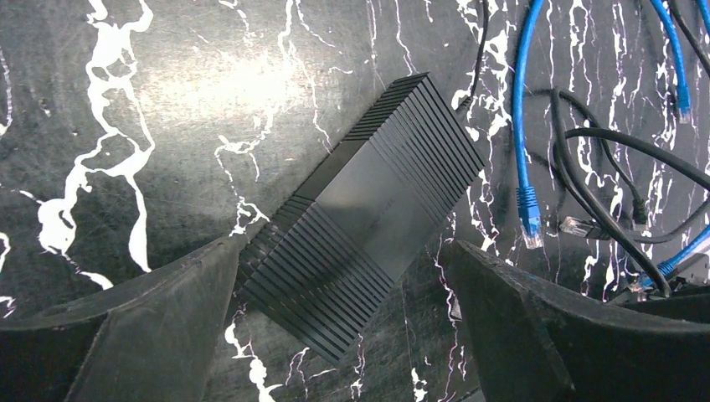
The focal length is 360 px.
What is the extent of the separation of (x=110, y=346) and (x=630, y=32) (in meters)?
0.432

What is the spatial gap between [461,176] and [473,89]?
69 millimetres

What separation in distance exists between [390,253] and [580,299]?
103 mm

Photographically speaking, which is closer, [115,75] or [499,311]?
[499,311]

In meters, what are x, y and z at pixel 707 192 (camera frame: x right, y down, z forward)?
(0.447, -0.015, 0.446)

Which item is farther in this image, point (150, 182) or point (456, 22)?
point (456, 22)

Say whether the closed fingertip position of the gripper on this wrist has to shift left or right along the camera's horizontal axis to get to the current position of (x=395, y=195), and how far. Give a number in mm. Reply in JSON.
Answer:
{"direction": "right", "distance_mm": 26}

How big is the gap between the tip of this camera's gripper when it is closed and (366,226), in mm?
28

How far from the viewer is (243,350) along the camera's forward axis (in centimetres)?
17.8

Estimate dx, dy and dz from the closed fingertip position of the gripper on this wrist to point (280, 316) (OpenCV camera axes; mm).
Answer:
(-28, 31, 9)

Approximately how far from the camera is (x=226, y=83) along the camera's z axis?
0.527 feet

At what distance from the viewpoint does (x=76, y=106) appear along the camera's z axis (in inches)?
5.33

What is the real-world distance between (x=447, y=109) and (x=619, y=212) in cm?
26.9

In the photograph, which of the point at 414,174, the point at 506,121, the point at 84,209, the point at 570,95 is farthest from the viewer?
the point at 570,95

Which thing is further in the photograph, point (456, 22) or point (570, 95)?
point (570, 95)

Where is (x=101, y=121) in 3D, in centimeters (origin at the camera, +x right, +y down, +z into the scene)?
(-9.6, -3.2, 14.0)

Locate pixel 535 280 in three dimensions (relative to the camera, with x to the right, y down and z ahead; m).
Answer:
(0.052, 0.021, 0.100)

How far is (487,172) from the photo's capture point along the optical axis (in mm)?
249

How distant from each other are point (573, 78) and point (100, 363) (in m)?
0.342

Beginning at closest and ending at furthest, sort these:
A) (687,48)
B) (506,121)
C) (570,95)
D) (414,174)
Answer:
(414,174) → (506,121) → (570,95) → (687,48)

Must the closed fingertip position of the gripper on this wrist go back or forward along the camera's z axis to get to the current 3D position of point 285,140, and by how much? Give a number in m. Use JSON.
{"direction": "forward", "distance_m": 0.027}

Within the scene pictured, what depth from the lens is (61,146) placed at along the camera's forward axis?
0.441 ft

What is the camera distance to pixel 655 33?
341 millimetres

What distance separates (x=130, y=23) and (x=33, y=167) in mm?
66

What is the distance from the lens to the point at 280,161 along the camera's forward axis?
17.6 cm

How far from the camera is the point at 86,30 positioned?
13.4 centimetres

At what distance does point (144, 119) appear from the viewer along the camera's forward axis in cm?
14.7
